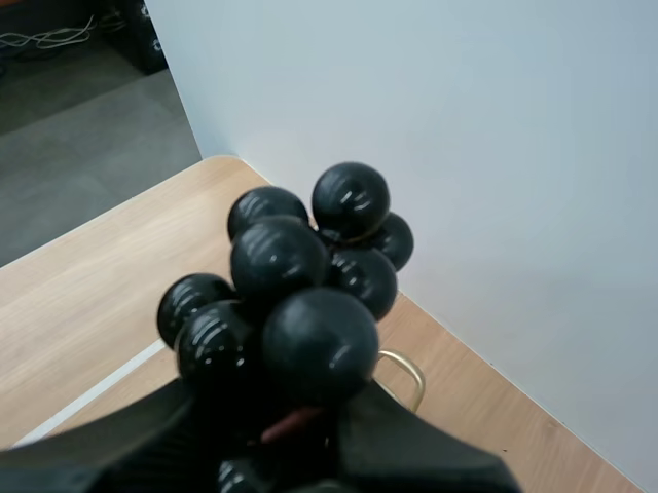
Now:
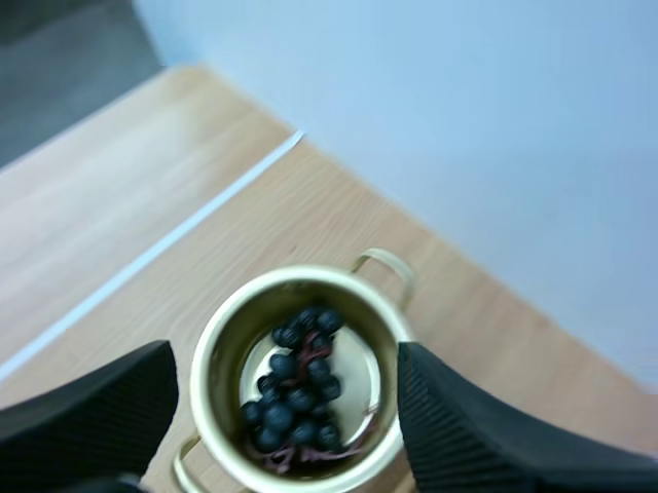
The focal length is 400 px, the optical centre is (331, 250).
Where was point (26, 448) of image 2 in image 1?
on the gripper
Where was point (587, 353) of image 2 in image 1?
[600, 461]
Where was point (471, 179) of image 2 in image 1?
[480, 285]
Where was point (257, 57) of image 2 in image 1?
[285, 158]
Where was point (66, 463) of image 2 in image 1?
on the gripper
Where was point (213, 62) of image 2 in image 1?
[244, 156]
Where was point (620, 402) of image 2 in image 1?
out of view
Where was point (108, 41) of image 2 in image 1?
[143, 115]
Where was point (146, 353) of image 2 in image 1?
on the gripper
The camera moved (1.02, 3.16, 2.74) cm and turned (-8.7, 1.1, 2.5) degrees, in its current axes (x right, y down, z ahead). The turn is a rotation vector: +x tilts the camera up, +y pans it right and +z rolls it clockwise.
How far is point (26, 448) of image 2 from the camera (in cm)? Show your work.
In image 1: it moves with the camera, so can't triangulate
Estimated depth ~ 6.1 cm
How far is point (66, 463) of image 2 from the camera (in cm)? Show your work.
In image 1: it moves with the camera, so can't triangulate
Estimated depth ~ 7.0 cm
